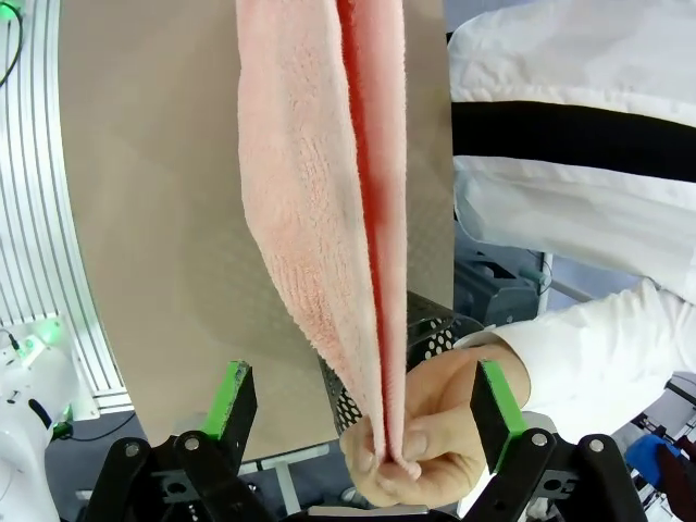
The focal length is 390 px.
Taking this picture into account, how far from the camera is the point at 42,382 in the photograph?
20.71 inches

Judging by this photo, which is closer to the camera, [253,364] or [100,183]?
[100,183]

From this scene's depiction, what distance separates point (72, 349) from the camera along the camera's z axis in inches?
24.78

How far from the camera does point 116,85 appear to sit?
0.433m

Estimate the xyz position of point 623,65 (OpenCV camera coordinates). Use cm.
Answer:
(30.6, -22.6, 32.2)

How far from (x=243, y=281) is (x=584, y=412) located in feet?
3.613

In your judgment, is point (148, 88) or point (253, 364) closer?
point (148, 88)

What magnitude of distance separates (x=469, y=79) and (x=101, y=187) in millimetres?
570

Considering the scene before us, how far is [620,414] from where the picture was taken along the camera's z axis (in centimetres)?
115.6

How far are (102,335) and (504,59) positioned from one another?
843 millimetres

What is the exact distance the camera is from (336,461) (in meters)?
1.908

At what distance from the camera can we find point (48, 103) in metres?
0.505

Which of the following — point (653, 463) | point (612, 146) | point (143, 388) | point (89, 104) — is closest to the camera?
point (612, 146)

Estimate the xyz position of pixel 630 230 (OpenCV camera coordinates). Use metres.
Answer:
(0.340, -0.045, 0.391)

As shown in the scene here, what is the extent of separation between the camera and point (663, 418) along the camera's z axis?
8.472 feet

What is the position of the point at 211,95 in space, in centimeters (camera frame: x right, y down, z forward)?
(-19.0, -23.7, 48.3)

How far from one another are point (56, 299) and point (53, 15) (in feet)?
1.767

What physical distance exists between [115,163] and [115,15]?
0.219m

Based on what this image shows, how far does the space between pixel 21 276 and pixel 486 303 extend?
139.2cm

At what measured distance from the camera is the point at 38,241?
22.19 inches

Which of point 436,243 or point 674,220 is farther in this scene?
point 436,243

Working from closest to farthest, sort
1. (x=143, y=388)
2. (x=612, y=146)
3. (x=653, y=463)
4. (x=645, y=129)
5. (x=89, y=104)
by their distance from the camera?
(x=645, y=129), (x=612, y=146), (x=89, y=104), (x=143, y=388), (x=653, y=463)

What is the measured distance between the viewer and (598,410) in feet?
3.496
